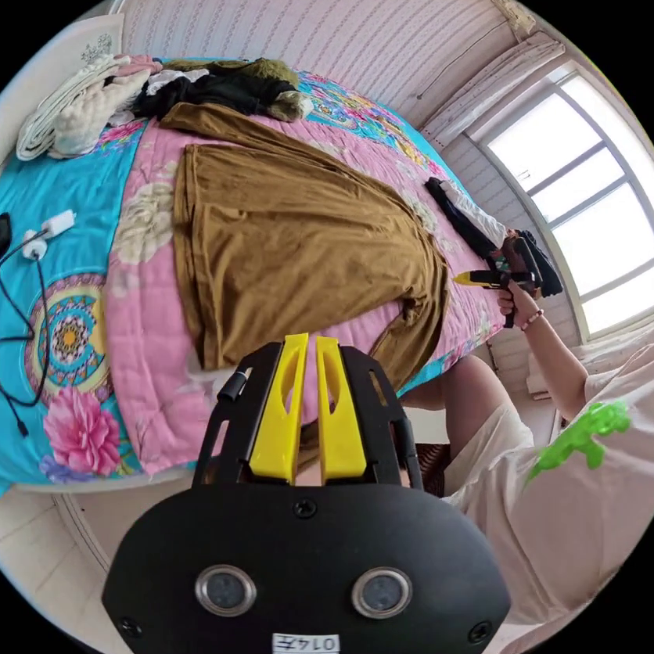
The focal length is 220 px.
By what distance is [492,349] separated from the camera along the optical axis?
64.97 inches

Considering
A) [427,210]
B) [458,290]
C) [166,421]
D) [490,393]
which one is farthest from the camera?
[427,210]

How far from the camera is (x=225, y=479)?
5.2cm

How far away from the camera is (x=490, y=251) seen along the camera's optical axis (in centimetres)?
72.6

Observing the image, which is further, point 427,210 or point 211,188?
point 427,210

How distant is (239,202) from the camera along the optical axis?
31.0 cm

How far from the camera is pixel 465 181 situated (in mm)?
1512

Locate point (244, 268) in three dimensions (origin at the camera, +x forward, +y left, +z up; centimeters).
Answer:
(26.2, 10.4, 7.5)

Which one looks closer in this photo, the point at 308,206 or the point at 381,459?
the point at 381,459

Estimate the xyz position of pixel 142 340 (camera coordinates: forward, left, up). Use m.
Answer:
(0.184, 0.197, -0.013)

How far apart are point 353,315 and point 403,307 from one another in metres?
0.130

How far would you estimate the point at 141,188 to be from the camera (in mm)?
235

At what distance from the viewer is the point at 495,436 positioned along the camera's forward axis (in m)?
0.372

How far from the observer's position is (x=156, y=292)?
20.2 centimetres

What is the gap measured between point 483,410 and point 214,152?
2.664 ft

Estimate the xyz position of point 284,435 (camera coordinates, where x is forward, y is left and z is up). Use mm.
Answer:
(68, 14, -37)

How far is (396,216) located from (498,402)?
53.8 centimetres

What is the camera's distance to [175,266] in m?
0.221

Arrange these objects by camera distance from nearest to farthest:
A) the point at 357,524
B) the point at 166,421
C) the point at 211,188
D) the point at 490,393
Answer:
the point at 357,524
the point at 166,421
the point at 211,188
the point at 490,393

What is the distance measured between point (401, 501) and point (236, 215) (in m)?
0.352

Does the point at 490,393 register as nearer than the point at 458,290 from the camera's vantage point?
Yes

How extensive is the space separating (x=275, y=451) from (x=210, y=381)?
188mm

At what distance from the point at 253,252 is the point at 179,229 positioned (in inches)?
4.36
